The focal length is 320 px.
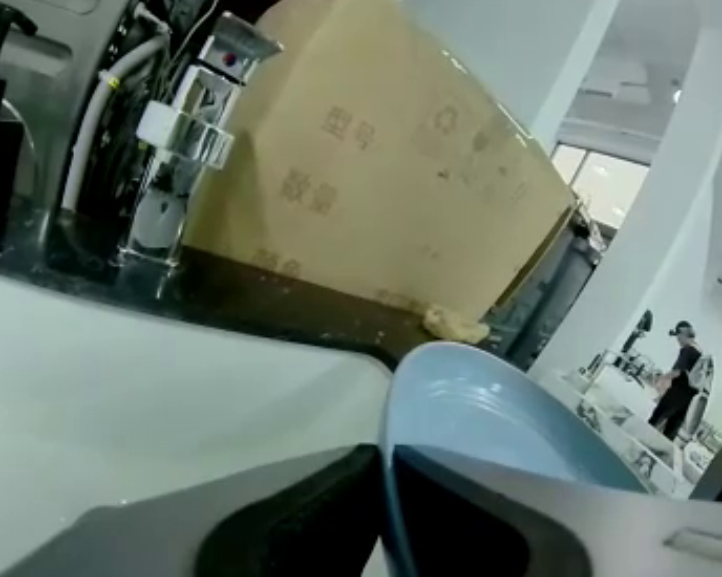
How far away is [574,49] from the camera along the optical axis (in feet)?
1.936

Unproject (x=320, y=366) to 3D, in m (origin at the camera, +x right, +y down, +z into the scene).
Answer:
(-0.037, 0.070, 0.279)

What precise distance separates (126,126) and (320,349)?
632mm

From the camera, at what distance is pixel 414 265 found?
429mm

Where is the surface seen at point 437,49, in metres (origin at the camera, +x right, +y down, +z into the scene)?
(0.076, -0.244, 0.272)

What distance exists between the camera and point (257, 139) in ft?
0.883

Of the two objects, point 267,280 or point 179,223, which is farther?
point 267,280

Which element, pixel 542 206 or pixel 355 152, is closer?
pixel 355 152

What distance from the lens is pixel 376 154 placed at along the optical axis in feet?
1.038

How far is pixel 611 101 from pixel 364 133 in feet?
18.088

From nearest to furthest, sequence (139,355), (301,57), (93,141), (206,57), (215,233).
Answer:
1. (206,57)
2. (139,355)
3. (301,57)
4. (215,233)
5. (93,141)

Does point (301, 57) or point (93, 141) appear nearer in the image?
point (301, 57)

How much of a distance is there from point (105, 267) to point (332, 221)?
0.221 metres

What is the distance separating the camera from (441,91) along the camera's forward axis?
30.0cm

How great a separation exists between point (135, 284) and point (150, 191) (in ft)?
0.218

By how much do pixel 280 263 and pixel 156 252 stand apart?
14.5 cm

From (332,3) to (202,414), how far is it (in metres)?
0.369

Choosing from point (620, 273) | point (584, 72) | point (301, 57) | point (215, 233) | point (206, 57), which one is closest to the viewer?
point (206, 57)

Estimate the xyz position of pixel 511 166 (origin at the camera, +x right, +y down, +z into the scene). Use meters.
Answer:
(0.204, -0.167, 0.392)

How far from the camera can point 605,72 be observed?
10.907 ft

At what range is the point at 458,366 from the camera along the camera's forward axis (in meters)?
0.157

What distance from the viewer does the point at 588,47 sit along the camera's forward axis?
60.2cm

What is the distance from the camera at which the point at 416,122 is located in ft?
1.021
